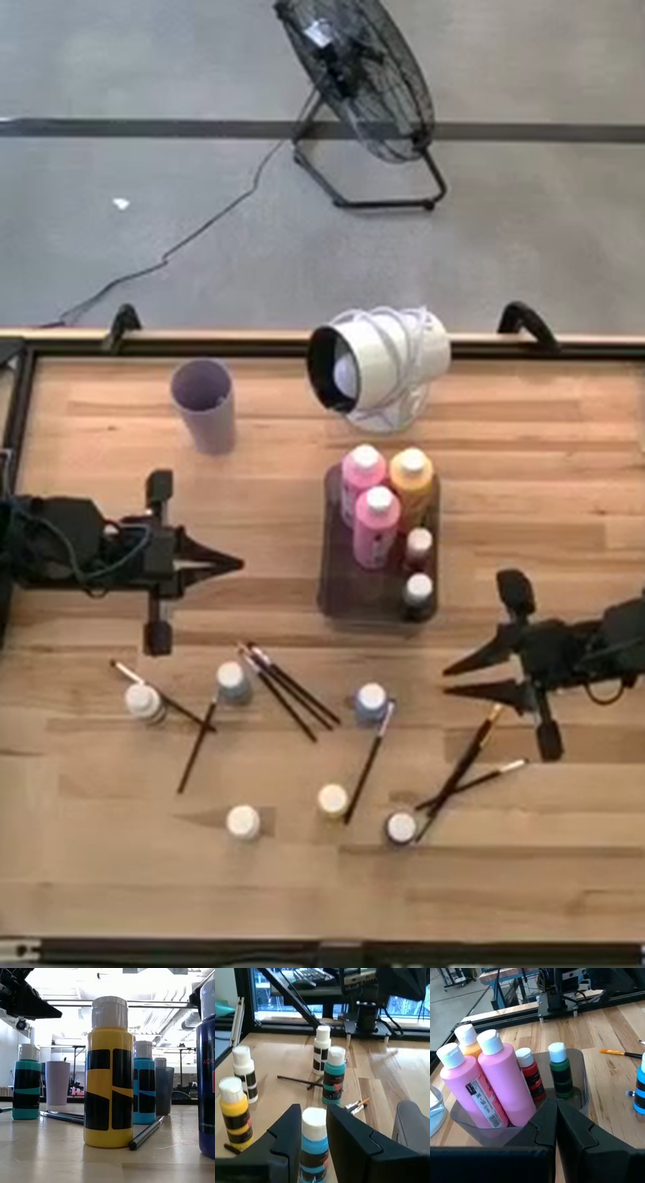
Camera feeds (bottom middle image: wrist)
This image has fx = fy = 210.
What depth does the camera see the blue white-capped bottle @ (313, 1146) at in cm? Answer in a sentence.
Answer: The camera is separated from the blue white-capped bottle @ (313, 1146) by 20.3 centimetres.
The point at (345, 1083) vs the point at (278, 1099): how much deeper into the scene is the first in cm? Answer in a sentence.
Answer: Seen from the camera, the point at (345, 1083) lies further off than the point at (278, 1099) by about 5.6 centimetres.
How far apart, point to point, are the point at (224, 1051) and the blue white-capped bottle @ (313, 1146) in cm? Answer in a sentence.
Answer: Taking depth into account, the point at (224, 1051) and the blue white-capped bottle @ (313, 1146) are 42.9 centimetres apart.
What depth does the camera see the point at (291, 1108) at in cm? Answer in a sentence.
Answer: The estimated depth of the point at (291, 1108) from the camera is 9.7 centimetres.
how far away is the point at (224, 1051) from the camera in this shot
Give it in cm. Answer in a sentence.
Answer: The point at (224, 1051) lies at roughly 52.6 centimetres from the camera.
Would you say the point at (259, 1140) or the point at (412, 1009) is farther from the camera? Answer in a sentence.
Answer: Out of the point at (259, 1140) and the point at (412, 1009), the one further from the camera is the point at (412, 1009).
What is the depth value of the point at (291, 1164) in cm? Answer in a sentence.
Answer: The picture puts the point at (291, 1164) at a depth of 6.1 centimetres.
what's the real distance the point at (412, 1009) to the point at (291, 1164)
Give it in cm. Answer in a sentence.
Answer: distance from the point at (412, 1009) to the point at (291, 1164) is roughly 371.0 centimetres
